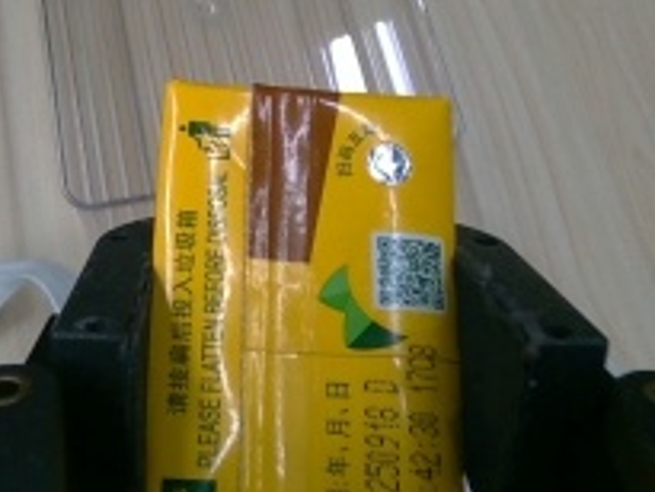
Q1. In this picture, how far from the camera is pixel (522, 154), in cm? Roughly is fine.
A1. About 37cm.

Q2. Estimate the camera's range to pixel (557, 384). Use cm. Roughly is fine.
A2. About 7cm.

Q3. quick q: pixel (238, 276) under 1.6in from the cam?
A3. No.

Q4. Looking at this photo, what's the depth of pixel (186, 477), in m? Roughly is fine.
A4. About 0.07m.

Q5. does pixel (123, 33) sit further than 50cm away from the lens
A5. No.

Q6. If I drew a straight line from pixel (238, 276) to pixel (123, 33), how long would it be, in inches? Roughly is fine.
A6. About 12in.

